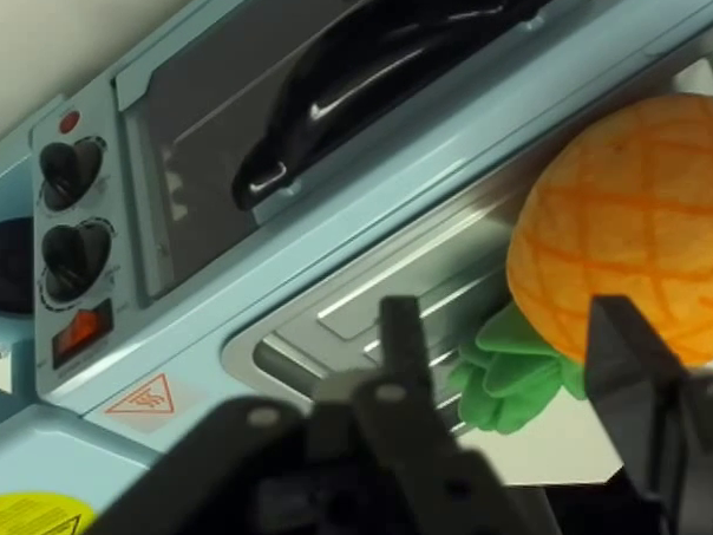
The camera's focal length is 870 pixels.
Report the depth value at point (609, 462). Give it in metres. 1.049 metres.
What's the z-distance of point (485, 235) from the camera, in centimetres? 30.5 centimetres.
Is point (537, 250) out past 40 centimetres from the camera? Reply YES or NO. NO.
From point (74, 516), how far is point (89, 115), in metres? 0.185 metres.
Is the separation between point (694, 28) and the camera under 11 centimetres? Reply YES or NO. NO.
